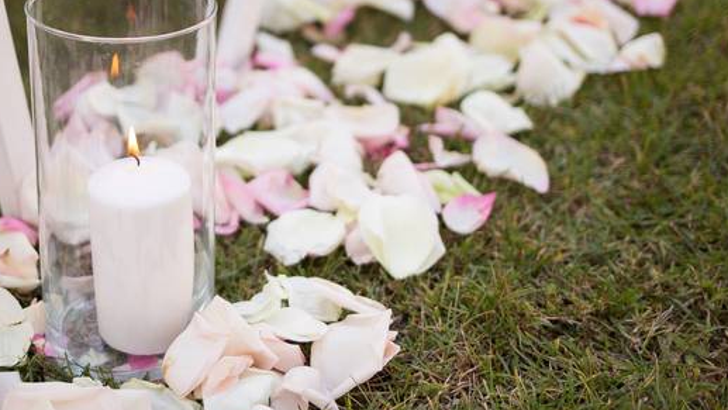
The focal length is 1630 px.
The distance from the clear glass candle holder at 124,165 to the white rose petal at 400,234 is 18.6 cm.
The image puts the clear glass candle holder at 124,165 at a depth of 81.6 cm.
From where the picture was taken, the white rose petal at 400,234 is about 92.2 cm away.
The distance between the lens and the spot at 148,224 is 80.0 cm.
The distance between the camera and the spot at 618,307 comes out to 87.8 cm.
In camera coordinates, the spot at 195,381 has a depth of 80.4 cm.
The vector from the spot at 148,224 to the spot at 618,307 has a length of 26.4 cm.
